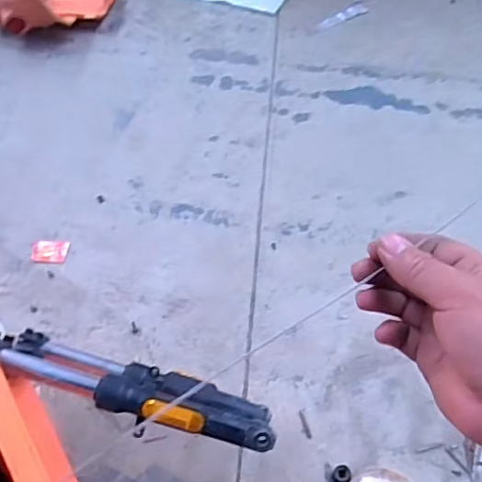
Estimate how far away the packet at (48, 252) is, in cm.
108.6
